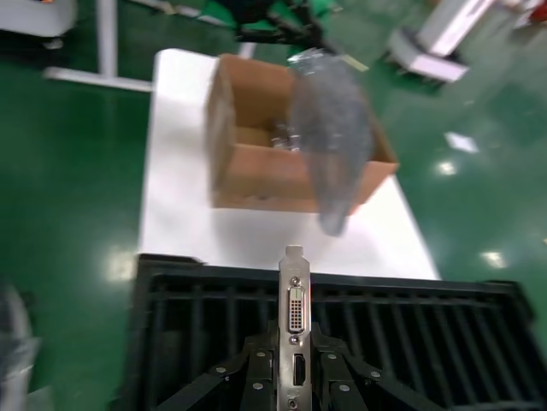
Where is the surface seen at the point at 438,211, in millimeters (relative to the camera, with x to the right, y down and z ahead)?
(1011, 21, 2061)

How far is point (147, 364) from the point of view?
1.017ft

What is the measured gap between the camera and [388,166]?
59.2 centimetres

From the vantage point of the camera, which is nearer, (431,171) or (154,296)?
(154,296)

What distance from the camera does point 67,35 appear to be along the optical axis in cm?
183.1

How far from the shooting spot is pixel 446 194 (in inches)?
86.63

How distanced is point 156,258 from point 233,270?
86mm

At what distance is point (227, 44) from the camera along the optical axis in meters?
2.350

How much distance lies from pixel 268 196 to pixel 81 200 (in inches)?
40.48

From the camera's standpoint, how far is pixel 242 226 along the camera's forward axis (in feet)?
2.007

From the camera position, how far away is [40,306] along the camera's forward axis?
1.052m

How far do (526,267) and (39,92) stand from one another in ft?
9.375

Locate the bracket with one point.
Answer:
[292,318]

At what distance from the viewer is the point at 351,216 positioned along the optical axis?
2.356 ft

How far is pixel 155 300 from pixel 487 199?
2.585 m

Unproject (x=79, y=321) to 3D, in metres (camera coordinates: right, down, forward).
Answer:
(-0.627, 0.365, 1.065)

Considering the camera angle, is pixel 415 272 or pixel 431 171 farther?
pixel 431 171

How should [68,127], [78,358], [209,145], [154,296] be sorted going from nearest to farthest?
1. [154,296]
2. [209,145]
3. [78,358]
4. [68,127]
